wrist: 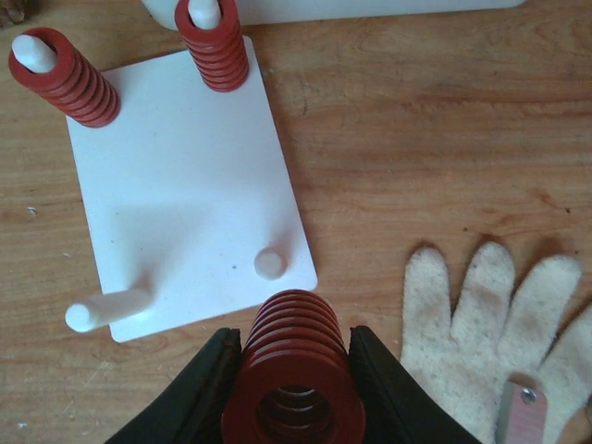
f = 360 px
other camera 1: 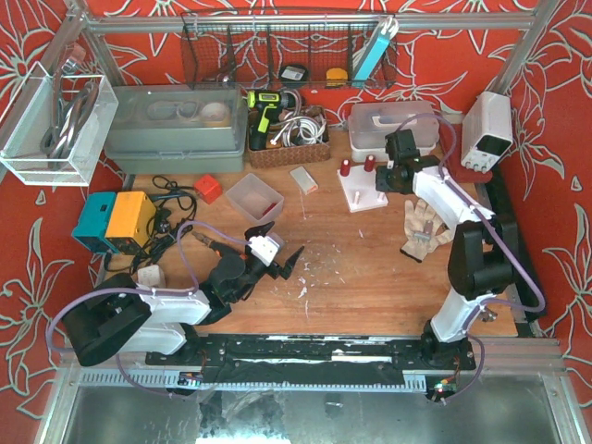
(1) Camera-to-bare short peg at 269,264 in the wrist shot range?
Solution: 14.7 cm
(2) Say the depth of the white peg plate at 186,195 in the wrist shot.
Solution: 20.9 cm
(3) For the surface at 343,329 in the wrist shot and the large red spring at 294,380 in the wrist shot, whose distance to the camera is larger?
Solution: the surface at 343,329 in the wrist shot
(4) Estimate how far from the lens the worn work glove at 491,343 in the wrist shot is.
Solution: 20.5 cm
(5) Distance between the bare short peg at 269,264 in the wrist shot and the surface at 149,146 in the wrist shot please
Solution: 11.8 cm
